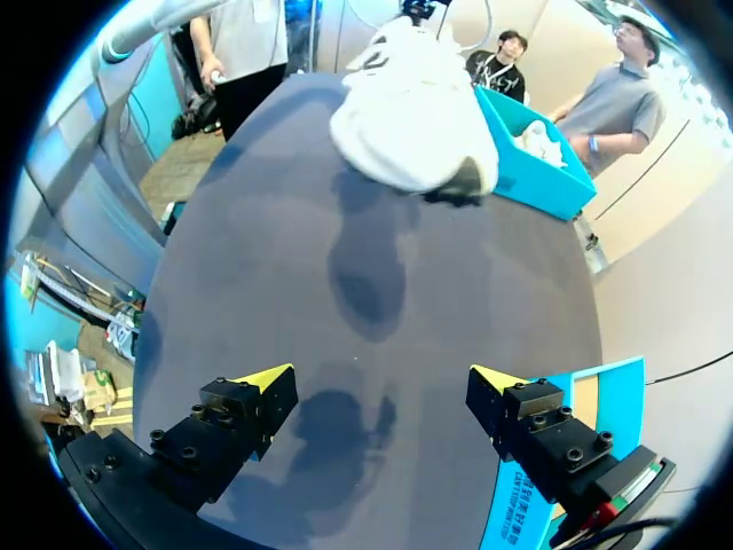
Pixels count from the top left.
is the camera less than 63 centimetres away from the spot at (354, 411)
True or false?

True

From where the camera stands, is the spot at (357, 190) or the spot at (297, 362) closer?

The spot at (297, 362)

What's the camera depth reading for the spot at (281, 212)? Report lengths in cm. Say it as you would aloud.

Thirty-nine centimetres

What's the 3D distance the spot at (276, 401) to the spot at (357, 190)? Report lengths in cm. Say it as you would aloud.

Forty-one centimetres

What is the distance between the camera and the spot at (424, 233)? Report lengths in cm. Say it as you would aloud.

Forty-one centimetres

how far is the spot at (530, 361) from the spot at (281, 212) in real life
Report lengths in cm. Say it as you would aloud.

Fifty-two centimetres

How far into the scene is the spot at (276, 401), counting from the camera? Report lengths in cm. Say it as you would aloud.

Eight centimetres

